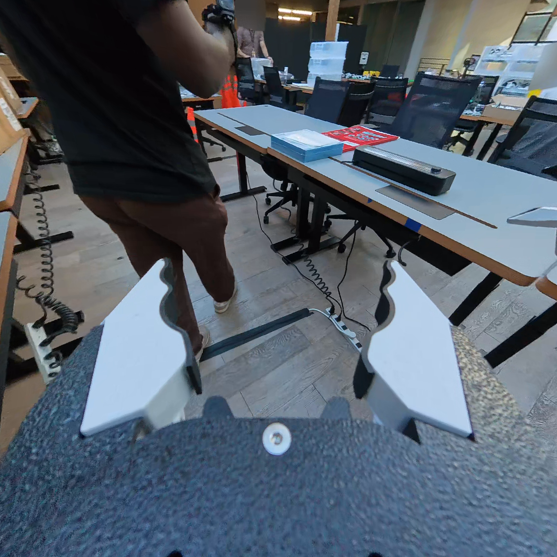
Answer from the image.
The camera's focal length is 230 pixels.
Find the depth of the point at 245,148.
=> Roughly 60.7 in
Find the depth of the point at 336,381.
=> Roughly 46.2 in
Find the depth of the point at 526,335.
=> Roughly 32.3 in
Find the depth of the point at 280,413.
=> Roughly 41.9 in
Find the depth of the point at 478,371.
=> Roughly 2.7 in
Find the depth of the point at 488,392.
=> Roughly 2.5 in
